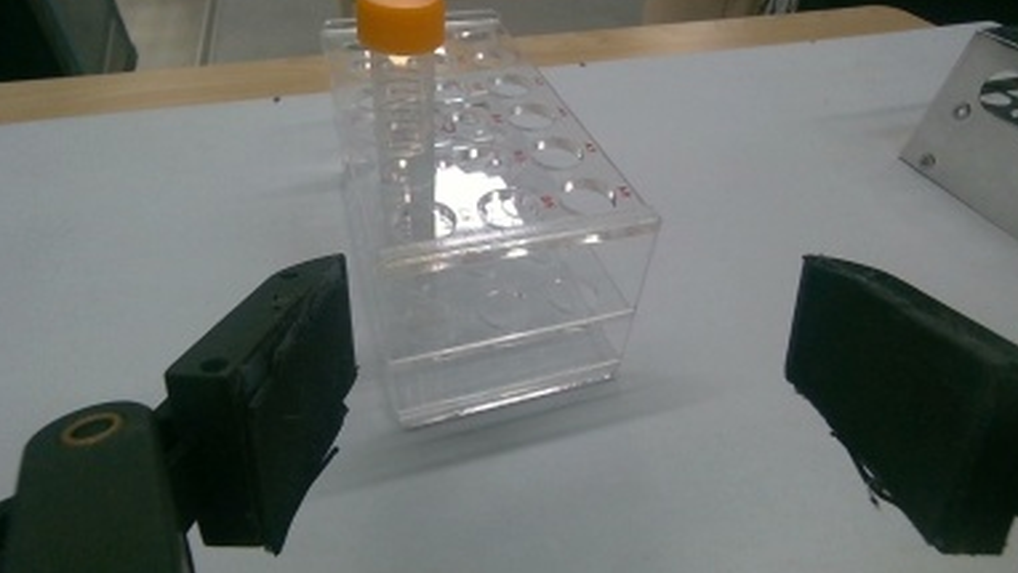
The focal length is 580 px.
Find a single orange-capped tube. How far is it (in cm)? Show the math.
Pixel: (401, 41)
Edge pixels: (358, 17), (443, 17)
Apparent size = 443 - 358 = 85 px
Physical size ≈ 2.0 cm
Distance from the camera = focal length · physical size / apparent size = 580 · 2.0 / 85 = 13.6 cm
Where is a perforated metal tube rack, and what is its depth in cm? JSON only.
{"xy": [1011, 131], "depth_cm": 27.5}
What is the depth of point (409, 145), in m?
0.162
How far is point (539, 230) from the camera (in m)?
0.155
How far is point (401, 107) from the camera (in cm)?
15.1
